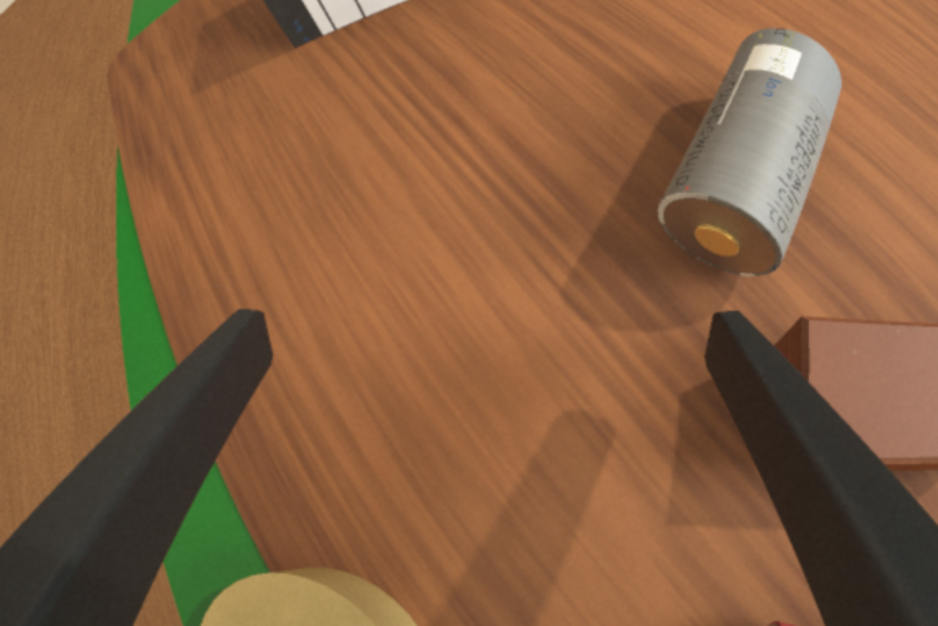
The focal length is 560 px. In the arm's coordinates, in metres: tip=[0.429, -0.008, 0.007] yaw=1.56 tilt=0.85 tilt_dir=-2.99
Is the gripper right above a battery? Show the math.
Battery: at (754, 154)
Spot straight below the gripper: (517, 378)
Error right in the image ≈ 0.060 m
Error up in the image ≈ 0.039 m
Image right, in the arm's axes = (cos(yaw), sin(yaw)) = (cos(1.56), sin(1.56)) = (0.011, 1.000)
Image up, in the arm's axes = (-sin(yaw), cos(yaw)) = (-1.000, 0.011)
Move = error right × image right + error up × image up = 0.060 × (0.011, 1.000) + 0.039 × (-1.000, 0.011) = (-0.038, 0.060) m
New position = tip + move = (0.429, -0.008) + (-0.038, 0.060) = (0.391, 0.052) m
Length of the move = √((-0.038)² + 0.060²) = 0.071 m
Lined up (within 0.02 m)? 0.071 ≥ 0.02, so no
